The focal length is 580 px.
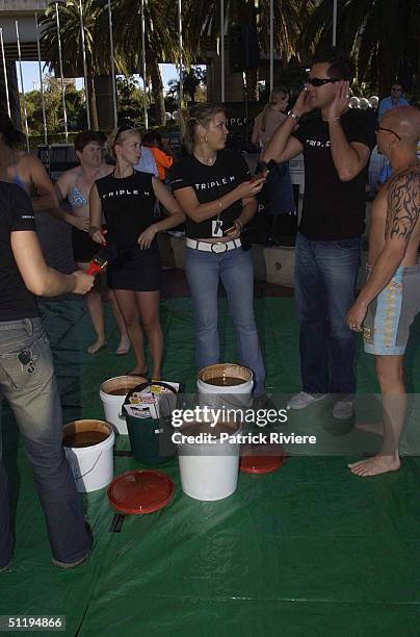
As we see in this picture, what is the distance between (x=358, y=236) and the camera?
3.63 m

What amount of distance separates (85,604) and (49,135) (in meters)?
40.0

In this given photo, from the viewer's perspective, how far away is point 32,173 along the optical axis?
3461 mm

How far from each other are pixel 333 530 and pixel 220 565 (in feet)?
2.03

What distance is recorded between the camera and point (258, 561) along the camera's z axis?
271 cm

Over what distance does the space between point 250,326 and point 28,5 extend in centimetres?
3570

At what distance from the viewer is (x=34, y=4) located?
3303 cm

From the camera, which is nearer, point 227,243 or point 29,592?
point 29,592

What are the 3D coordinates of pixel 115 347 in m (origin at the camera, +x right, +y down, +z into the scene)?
(-0.88, 0.27, 5.45)

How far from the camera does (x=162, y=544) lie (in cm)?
285

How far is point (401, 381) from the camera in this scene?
3207 millimetres

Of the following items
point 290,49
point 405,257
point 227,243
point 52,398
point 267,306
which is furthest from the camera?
point 290,49

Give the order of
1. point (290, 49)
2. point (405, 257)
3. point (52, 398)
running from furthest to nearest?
point (290, 49), point (405, 257), point (52, 398)

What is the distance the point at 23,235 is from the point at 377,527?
2193 millimetres

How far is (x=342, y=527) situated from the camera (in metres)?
2.95

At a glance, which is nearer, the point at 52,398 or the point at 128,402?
the point at 52,398

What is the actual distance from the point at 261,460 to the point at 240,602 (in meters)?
1.07

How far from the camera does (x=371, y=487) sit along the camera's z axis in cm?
325

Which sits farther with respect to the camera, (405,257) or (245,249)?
(245,249)

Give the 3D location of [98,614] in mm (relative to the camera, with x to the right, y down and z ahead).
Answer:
(-468, 1237, 2438)

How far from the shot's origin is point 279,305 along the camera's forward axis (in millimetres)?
6496

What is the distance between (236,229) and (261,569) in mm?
1967

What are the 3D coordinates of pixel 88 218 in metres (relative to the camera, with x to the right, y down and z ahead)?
(-0.98, -0.81, 4.69)
